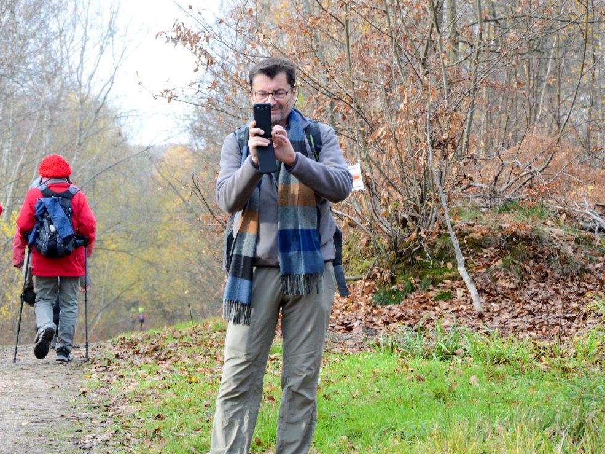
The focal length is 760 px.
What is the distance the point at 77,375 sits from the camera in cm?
789

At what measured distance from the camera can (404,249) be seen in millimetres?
11143

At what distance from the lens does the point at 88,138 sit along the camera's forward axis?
29.3 m

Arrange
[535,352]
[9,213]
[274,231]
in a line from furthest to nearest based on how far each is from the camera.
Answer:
1. [9,213]
2. [535,352]
3. [274,231]

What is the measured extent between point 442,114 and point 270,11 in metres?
6.88

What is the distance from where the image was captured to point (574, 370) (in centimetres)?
613

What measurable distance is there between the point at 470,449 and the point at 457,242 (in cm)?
661

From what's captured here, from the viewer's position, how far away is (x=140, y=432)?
5441mm

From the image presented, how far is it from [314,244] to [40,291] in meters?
5.60

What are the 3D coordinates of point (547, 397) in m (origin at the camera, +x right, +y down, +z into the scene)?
(1.62, 1.13, 5.12)

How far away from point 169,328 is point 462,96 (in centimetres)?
577

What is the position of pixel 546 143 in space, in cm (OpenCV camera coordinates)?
(465, -160, 1479)

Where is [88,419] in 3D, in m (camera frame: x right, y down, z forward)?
(-1.68, 1.51, 5.94)

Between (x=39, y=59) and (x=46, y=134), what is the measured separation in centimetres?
295

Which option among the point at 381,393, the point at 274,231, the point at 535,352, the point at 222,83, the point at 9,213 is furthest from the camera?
the point at 9,213

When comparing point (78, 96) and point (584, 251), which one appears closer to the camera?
point (584, 251)

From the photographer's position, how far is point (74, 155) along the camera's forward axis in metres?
26.8

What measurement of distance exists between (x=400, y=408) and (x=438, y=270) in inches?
227

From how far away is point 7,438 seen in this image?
516 cm

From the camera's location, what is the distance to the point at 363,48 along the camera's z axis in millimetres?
10655

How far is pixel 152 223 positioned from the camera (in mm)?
37814

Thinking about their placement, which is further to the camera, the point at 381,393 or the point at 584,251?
the point at 584,251
